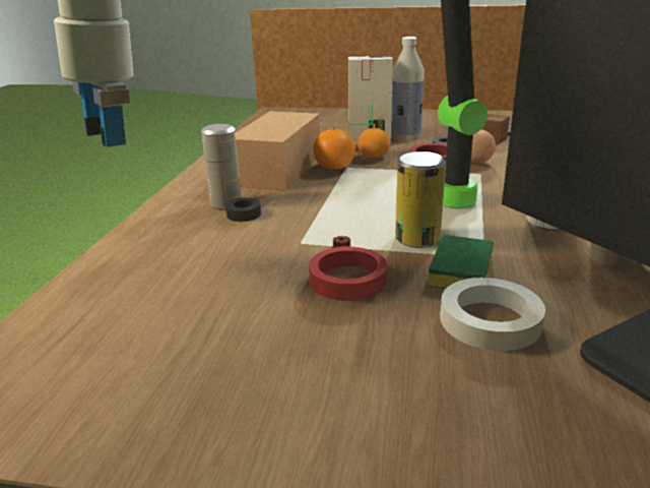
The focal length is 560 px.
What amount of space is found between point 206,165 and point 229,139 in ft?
0.19

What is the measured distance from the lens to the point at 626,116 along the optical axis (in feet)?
1.79

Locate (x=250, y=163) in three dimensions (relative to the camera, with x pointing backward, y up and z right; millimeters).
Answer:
(-1013, 145, -134)

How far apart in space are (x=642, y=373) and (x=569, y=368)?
0.208ft

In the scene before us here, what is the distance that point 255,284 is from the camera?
72.1cm

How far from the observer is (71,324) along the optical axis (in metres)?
0.65

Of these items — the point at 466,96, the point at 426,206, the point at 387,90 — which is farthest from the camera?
the point at 387,90

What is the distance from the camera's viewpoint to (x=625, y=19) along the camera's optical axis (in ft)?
1.72

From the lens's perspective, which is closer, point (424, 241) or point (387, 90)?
point (424, 241)

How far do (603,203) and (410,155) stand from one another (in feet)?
0.90

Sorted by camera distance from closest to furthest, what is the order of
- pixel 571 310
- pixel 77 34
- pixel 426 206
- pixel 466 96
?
pixel 77 34 → pixel 571 310 → pixel 426 206 → pixel 466 96

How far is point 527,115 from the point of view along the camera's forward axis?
25.48 inches

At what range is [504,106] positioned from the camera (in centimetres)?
150.7

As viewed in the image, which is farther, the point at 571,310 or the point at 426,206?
the point at 426,206

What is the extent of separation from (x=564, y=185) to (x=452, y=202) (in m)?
0.29

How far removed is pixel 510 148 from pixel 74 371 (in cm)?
54.9

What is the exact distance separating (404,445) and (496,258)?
1.203 feet

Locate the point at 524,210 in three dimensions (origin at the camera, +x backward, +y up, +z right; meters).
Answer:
(-0.687, 0.040, 0.243)

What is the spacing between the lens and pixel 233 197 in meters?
0.94

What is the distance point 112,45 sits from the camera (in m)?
0.62

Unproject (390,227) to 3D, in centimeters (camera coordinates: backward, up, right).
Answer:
(-86.4, 2.6, 10.0)

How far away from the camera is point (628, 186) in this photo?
0.56m

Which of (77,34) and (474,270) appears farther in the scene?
(474,270)
